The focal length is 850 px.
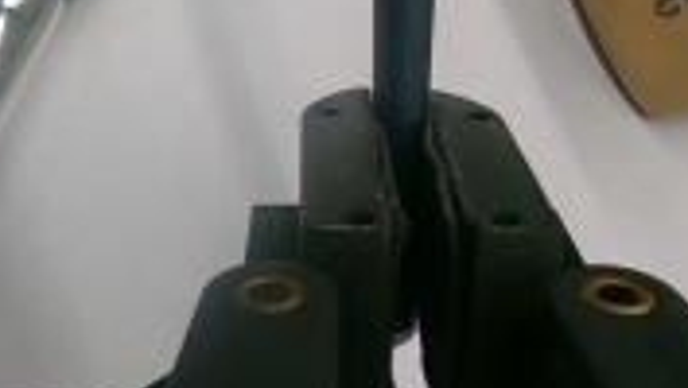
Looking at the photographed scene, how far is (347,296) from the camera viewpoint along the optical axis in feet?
0.263

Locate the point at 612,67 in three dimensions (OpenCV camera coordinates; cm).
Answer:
(7.9, -3.8, 25.1)

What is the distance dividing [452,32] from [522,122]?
30 millimetres

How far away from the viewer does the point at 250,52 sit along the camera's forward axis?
0.578 ft

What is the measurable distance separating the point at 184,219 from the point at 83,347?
30 millimetres

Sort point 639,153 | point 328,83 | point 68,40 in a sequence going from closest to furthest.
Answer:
point 68,40 < point 328,83 < point 639,153

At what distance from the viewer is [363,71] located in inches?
7.63

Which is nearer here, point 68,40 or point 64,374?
point 64,374

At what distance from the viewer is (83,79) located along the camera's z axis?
0.151 m

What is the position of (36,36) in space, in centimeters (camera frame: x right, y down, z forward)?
(-5.2, -2.7, 14.1)

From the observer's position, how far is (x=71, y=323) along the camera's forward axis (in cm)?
13.5

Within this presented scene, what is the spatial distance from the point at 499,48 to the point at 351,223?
15.6cm

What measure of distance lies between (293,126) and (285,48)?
0.062 ft

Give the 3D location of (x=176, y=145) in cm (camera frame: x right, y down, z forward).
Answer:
(-3.2, -0.9, 15.8)

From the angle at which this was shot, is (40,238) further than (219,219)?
No

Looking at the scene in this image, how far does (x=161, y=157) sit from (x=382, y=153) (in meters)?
0.071

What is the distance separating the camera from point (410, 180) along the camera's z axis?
104 mm

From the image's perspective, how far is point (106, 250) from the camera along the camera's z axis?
143 mm

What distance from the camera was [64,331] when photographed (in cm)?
13.4

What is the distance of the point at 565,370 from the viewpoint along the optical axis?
0.069m

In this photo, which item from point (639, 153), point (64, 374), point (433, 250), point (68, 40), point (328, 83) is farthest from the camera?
point (639, 153)

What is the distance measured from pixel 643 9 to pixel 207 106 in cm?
13.4
